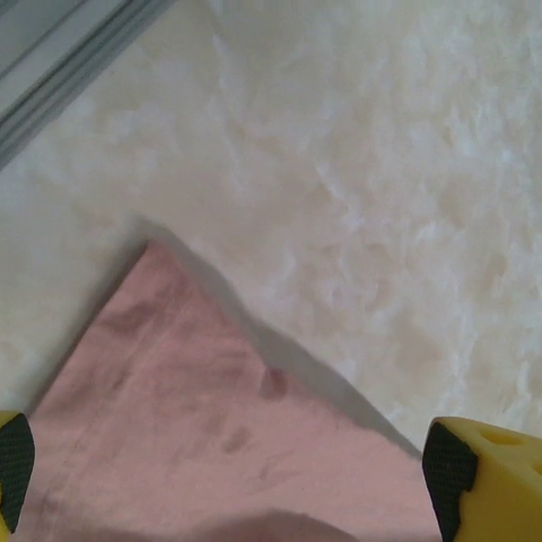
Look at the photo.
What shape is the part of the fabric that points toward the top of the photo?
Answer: It comes to a pointed corner, like the tip of a triangle.
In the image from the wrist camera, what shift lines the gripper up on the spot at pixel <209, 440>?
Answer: Shift it 1cm left and 8cm down.
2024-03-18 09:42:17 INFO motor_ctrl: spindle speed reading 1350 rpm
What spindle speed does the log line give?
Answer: The log line gives a spindle speed of 1350 rpm.
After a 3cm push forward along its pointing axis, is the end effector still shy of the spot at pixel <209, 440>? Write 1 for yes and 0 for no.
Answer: 1
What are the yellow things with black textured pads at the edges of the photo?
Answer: The gripper's fingers
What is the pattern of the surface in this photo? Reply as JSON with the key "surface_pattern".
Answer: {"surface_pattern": "marbled"}
